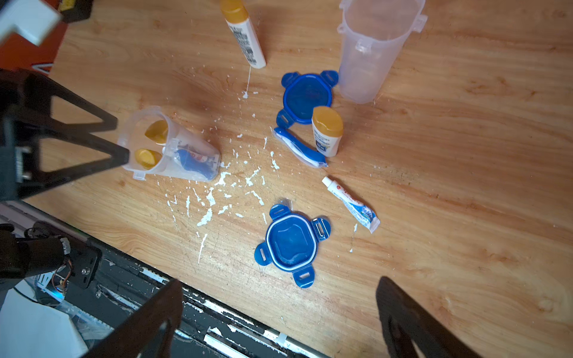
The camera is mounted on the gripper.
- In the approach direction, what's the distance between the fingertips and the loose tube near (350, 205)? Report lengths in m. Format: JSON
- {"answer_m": 0.190}
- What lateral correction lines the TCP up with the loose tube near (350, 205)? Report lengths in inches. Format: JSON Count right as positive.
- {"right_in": 4.1}
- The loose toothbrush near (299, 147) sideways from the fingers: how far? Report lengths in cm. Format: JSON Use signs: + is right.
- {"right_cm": 3.0}
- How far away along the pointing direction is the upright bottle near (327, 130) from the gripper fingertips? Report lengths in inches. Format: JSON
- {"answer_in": 6.5}
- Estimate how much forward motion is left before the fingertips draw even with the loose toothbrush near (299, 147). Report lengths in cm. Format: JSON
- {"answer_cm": 26.1}
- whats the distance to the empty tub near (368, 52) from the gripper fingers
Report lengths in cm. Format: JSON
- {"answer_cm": 23.5}
